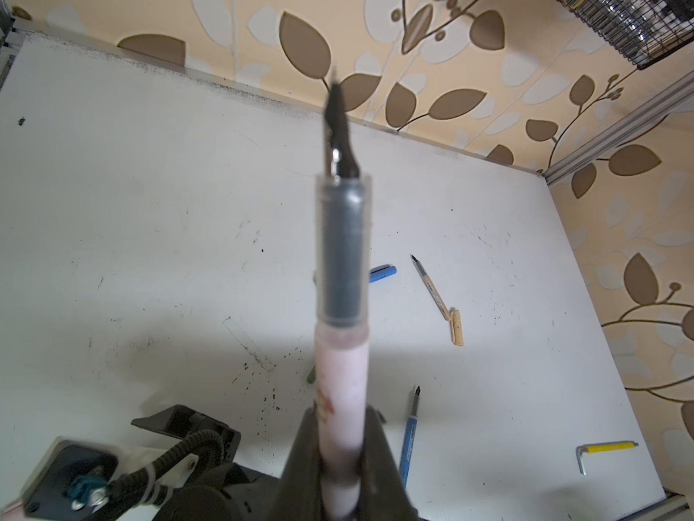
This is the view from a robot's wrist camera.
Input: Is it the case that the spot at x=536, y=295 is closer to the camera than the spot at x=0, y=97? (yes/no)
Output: No.
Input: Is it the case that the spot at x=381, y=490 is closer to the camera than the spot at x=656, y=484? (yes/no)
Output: Yes.
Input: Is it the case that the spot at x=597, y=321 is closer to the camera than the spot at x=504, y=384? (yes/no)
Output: No.
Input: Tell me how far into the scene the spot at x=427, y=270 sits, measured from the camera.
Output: Seen from the camera, the spot at x=427, y=270 lies at a depth of 534 millimeters.
